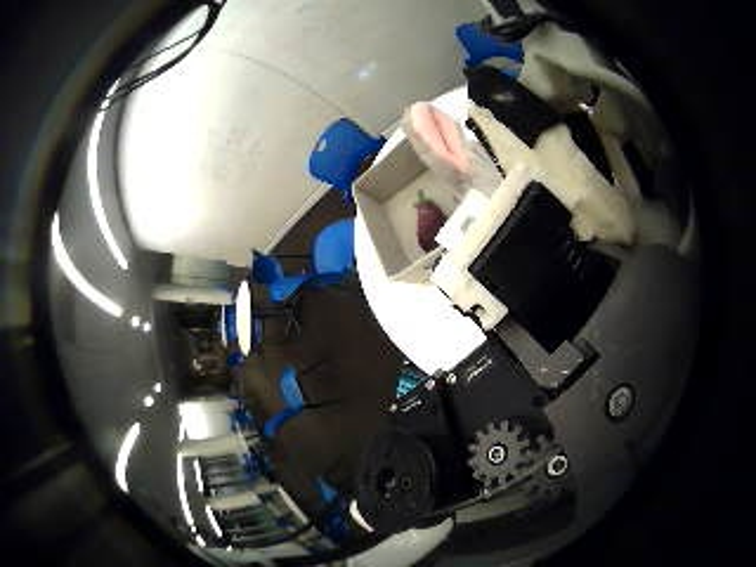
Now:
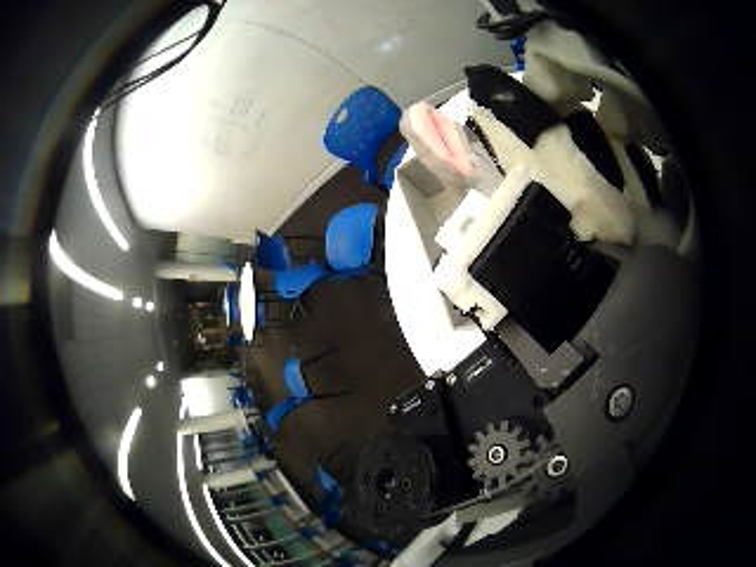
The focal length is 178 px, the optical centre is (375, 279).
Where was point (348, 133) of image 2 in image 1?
[330, 159]
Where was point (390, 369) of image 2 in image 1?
[382, 372]
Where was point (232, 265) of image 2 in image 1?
[227, 288]
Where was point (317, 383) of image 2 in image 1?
[313, 391]
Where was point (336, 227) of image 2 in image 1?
[324, 241]
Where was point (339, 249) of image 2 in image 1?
[326, 259]
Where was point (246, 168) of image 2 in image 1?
[241, 193]
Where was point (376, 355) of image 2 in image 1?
[368, 360]
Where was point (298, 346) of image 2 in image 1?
[294, 361]
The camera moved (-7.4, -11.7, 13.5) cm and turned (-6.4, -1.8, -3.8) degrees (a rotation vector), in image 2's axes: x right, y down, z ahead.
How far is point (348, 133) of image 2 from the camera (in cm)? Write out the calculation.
In image 1: (330, 159)
Lens distortion: too large to triangulate
Estimated depth ≈ 73.1 cm
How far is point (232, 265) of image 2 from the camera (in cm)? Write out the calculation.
In image 1: (227, 288)
Lens distortion: too large to triangulate
Estimated depth ≈ 416.5 cm
